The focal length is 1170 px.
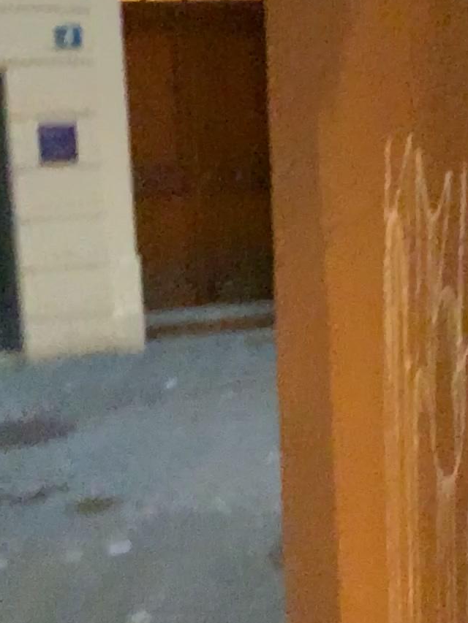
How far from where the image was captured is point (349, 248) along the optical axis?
89.5 inches

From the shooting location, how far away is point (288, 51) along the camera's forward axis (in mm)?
2527

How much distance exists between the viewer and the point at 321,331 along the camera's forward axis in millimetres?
2481

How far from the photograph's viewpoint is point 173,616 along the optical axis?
4115 millimetres

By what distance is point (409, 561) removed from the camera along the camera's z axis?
2037 mm

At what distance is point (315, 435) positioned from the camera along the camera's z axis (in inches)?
101

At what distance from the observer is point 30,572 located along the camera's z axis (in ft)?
15.2
